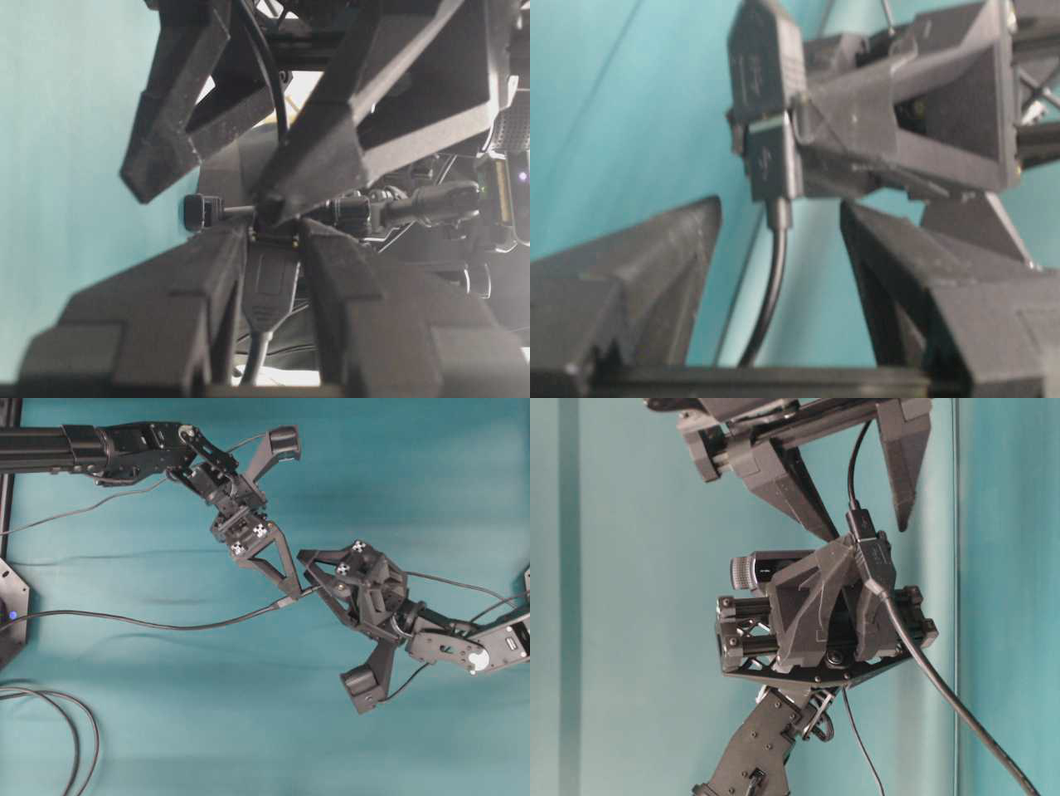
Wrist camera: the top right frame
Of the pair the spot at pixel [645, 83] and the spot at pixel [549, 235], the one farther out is the spot at pixel [645, 83].
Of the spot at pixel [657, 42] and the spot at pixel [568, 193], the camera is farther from the spot at pixel [657, 42].
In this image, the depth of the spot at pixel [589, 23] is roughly 30.5 cm.
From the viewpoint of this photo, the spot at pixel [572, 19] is 29.2 cm away.
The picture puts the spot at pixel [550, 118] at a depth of 28.7 cm.
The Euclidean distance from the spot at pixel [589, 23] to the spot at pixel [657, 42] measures 7.5 cm.
